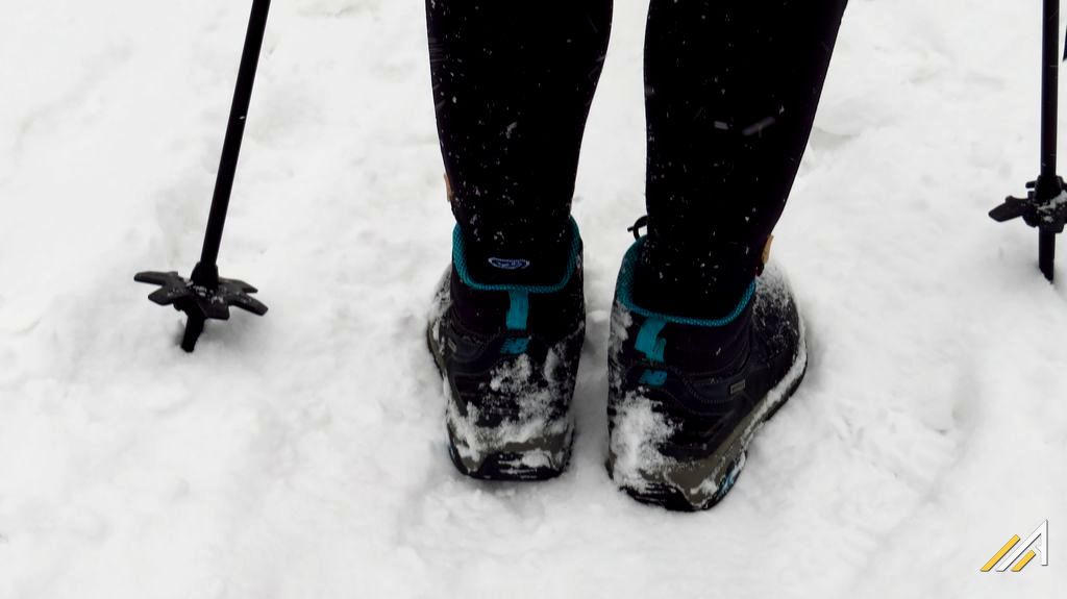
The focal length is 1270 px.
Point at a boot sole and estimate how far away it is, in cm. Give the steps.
Pixel: (722, 462)
Opposite edges: (652, 504), (805, 372)
Size in the image = √((805 − 652)² + (504 − 372)²) = 202 px
Actual size ≈ 13.4 cm
Distance from the camera = focal length × actual size ÷ size in the image = 1270 × 13.4 ÷ 202 = 84.2 cm
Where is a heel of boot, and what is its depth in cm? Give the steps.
Pixel: (510, 451)
Opposite edges: (448, 450), (570, 452)
Size in the image = √((570 − 448)² + (452 − 450)²) = 122 px
Actual size ≈ 8.1 cm
Distance from the camera = focal length × actual size ÷ size in the image = 1270 × 8.1 ÷ 122 = 84.3 cm
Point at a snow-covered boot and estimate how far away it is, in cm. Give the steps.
Pixel: (697, 390)
Opposite edges: (630, 495), (773, 269)
Size in the image = √((773 − 630)² + (495 − 269)²) = 267 px
Actual size ≈ 17.5 cm
Distance from the camera = focal length × actual size ÷ size in the image = 1270 × 17.5 ÷ 267 = 83.2 cm
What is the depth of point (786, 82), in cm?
69.4
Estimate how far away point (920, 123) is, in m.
1.09
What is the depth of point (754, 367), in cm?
85.5
